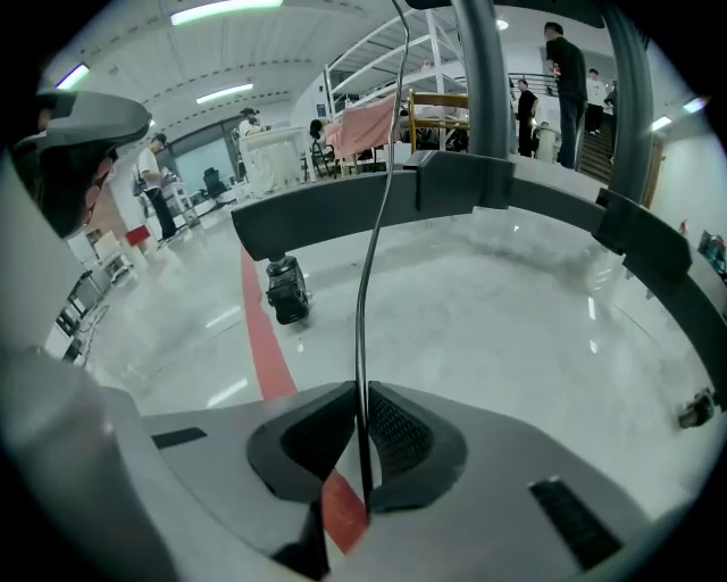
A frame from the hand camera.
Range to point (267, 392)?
about 131 millimetres
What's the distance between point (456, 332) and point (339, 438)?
about 129 millimetres
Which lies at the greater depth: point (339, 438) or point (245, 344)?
point (245, 344)
